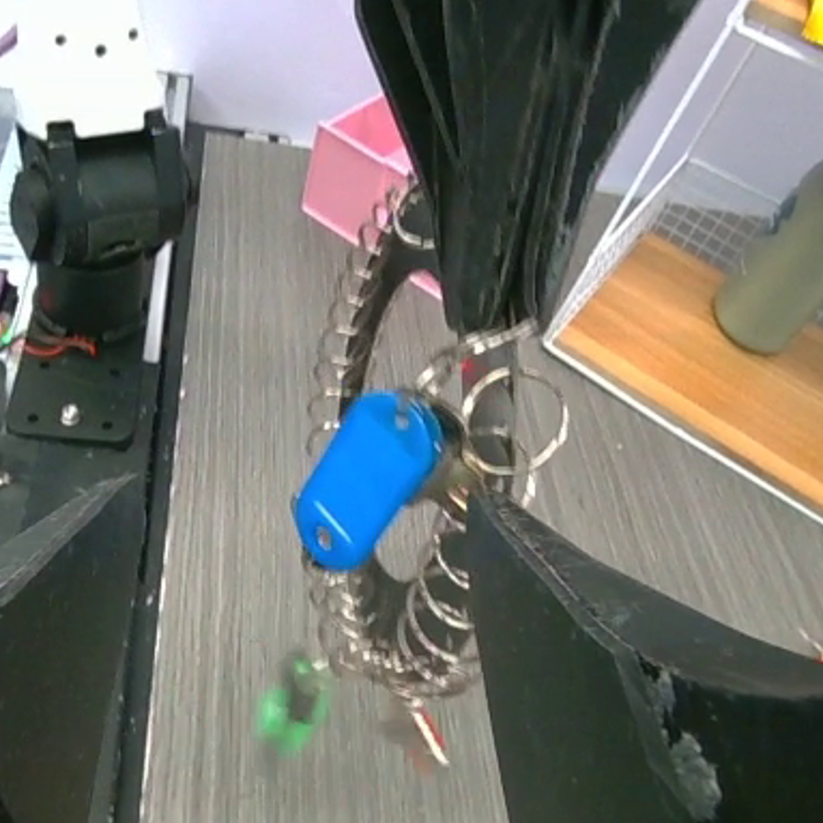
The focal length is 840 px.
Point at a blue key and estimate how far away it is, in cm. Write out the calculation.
Position in the image: (381, 458)
Edges: (323, 455), (407, 504)
Span in the image = sqrt((407 - 323)^2 + (504 - 455)^2) = 97 px
Actual span ≈ 2.2 cm
Distance = focal length * actual span / span in the image = 840 * 2.2 / 97 = 19.1 cm
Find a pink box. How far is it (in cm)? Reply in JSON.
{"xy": [357, 149], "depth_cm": 58.0}
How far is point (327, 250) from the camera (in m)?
0.62
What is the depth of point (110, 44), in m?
0.38
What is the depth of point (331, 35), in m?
0.70
